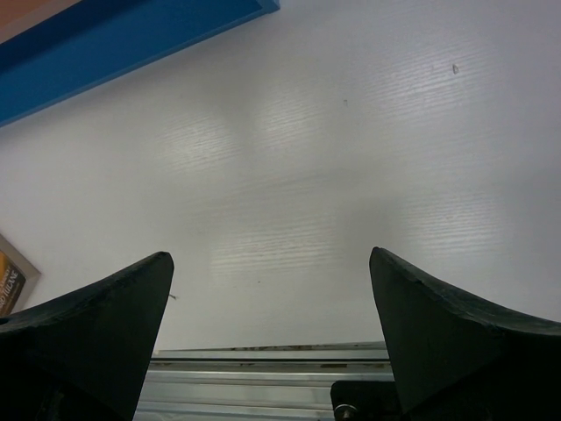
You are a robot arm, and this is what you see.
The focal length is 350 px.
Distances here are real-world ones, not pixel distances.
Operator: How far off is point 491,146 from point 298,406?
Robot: ~33.9cm
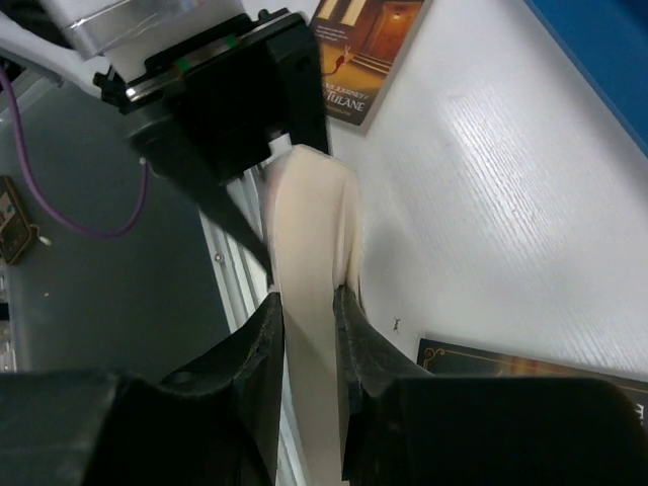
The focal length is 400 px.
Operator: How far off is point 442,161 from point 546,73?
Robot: ~12.0cm
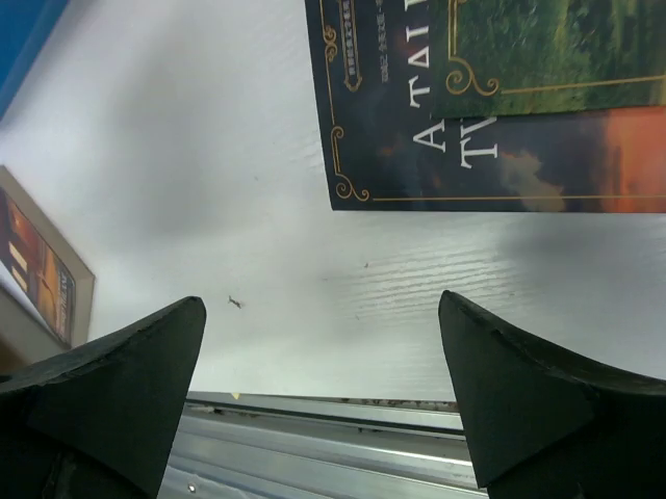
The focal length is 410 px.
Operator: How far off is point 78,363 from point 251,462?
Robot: ~27.9cm
